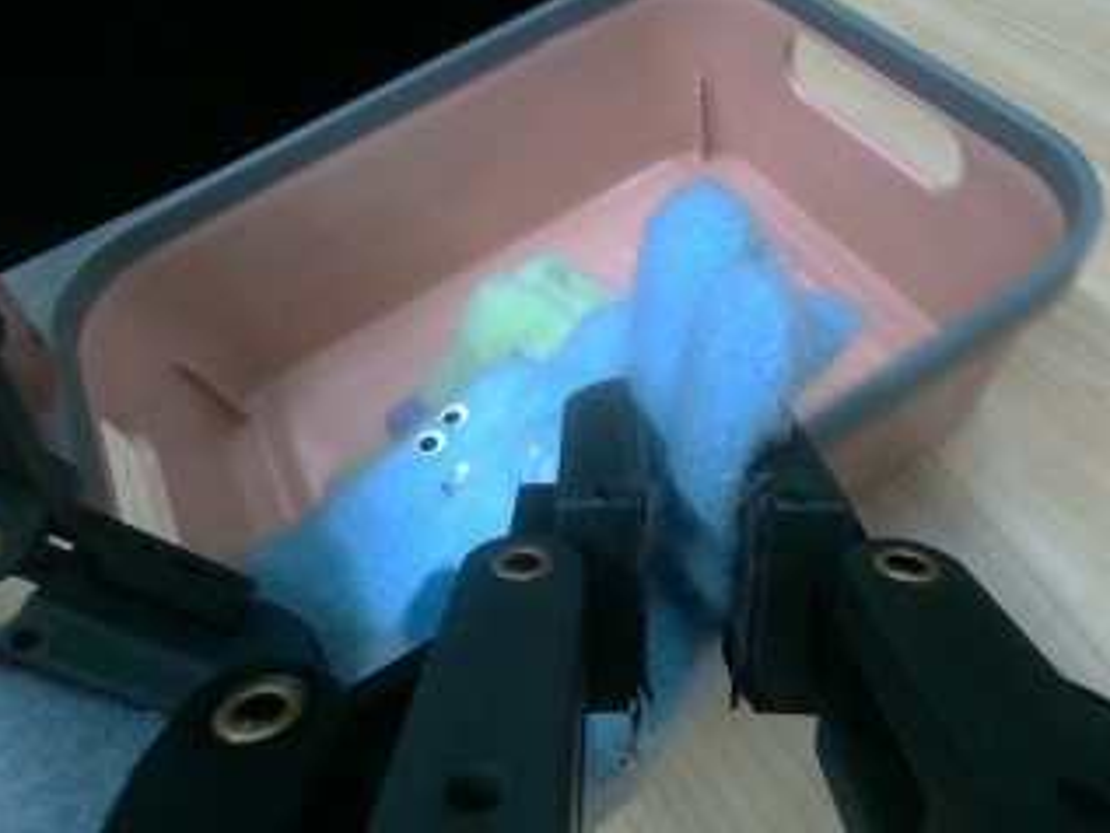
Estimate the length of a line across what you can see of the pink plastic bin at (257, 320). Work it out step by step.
Real size ≈ 29.9 cm
Opposite edges: (57, 316), (1097, 199)
Size in pixels = √((1097 − 57)² + (316 − 199)²) = 1047 px
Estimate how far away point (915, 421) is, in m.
0.216
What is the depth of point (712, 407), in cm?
8.3
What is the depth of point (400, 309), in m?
0.322
